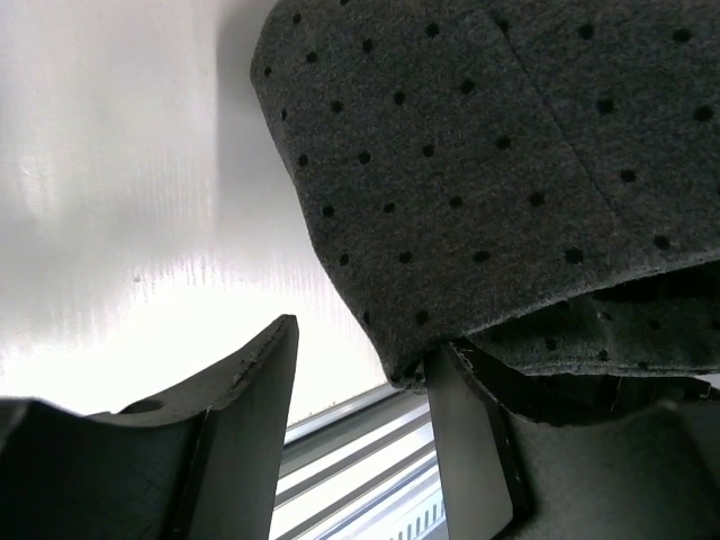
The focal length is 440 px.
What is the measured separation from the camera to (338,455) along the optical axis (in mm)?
293

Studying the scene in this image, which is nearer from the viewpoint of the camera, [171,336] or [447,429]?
[447,429]

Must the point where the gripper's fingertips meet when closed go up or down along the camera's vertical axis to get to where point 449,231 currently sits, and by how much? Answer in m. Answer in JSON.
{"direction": "up", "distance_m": 0.028}

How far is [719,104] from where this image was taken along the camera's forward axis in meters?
0.094

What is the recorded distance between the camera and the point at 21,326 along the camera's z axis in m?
0.163

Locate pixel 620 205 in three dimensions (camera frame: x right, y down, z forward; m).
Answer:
(0.061, -0.014, 0.101)

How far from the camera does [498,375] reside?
0.091m

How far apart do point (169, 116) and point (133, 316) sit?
87mm

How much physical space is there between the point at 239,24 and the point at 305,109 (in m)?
0.092

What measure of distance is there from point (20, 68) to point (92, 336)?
0.101 metres

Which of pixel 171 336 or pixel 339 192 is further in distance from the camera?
pixel 171 336

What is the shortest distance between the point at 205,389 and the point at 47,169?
0.421 feet

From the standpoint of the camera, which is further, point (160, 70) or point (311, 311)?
point (311, 311)

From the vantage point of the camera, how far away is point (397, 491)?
1.132 feet

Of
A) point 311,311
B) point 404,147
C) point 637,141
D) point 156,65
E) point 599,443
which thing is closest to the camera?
point 599,443

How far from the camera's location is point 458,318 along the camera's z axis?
0.114 meters

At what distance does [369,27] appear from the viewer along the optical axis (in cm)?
12.8

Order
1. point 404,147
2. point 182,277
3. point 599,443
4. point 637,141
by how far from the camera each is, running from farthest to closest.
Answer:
point 182,277 → point 404,147 → point 637,141 → point 599,443

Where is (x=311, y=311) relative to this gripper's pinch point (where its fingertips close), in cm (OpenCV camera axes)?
(-2.6, 0.7, 10.4)

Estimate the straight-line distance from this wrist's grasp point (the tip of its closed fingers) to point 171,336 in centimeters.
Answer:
10.0

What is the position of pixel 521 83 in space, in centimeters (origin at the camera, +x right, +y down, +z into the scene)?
(4.1, -4.6, 11.0)

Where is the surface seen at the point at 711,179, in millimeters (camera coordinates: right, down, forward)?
(78, -19, 95)

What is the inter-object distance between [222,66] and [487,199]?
0.476ft

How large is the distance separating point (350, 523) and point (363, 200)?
276mm

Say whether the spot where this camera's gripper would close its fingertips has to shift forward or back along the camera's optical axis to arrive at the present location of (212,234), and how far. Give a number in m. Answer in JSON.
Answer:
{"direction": "forward", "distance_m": 0.057}

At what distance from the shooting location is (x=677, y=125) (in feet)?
0.320

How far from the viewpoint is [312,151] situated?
13.7 centimetres
